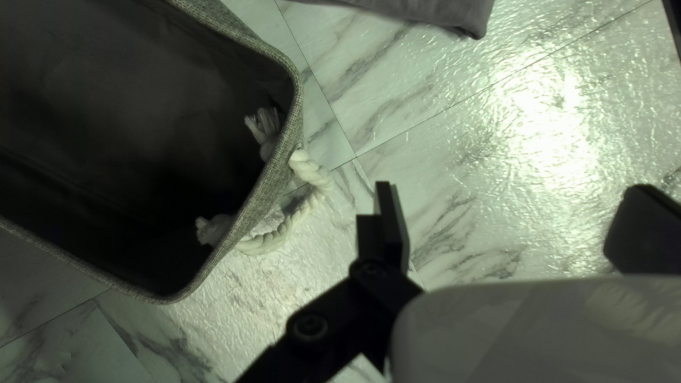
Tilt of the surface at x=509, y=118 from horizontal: 0°
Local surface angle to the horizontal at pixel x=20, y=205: 87°
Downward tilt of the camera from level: 78°
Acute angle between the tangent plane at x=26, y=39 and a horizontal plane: 2°
